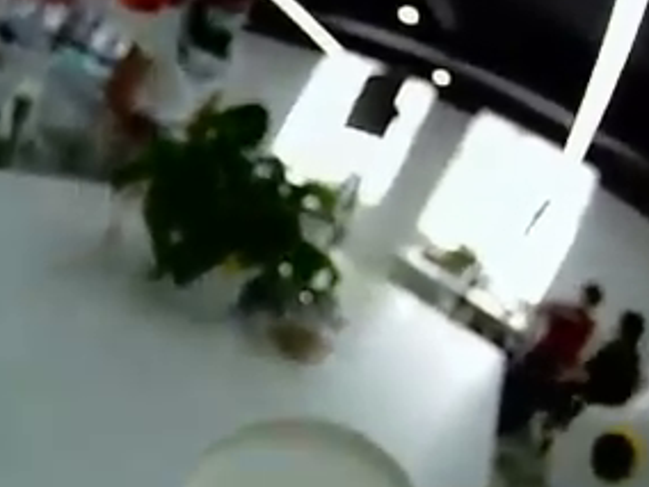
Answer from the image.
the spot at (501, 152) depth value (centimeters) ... 504.0
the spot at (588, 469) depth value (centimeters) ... 19.7
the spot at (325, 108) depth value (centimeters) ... 544.6
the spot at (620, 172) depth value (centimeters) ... 464.7
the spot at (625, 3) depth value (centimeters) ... 190.5
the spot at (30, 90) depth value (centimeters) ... 236.2
